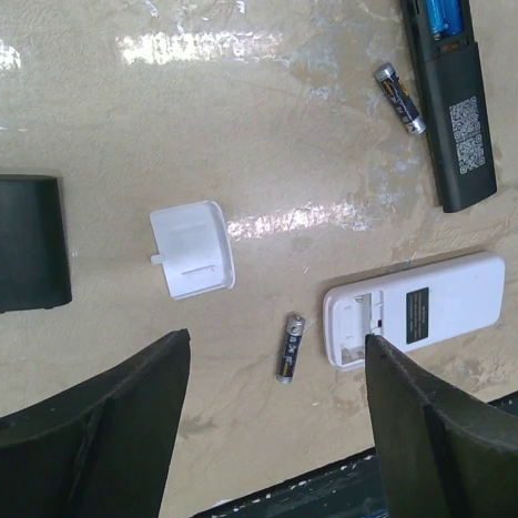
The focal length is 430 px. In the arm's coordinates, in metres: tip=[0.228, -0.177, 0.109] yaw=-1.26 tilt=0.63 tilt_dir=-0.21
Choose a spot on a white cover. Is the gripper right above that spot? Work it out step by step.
White cover: pixel (194, 250)
Going straight down, the gripper lands at: (221, 265)
Error right in the image ≈ -0.014 m
Error up in the image ≈ 0.010 m
Image right, in the arm's axes = (cos(yaw), sin(yaw)) = (cos(-1.26), sin(-1.26)) = (0.306, -0.952)
Image up, in the arm's axes = (-sin(yaw), cos(yaw)) = (0.952, 0.306)
Move = error right · image right + error up · image up = -0.014 · (0.306, -0.952) + 0.010 · (0.952, 0.306) = (0.005, 0.016) m
New position = tip + move = (0.228, -0.177) + (0.005, 0.016) = (0.233, -0.161) m
Length of the move = √(0.005² + 0.016²) = 0.017 m
Lined up (within 0.02 m)? 0.017 < 0.02, so yes
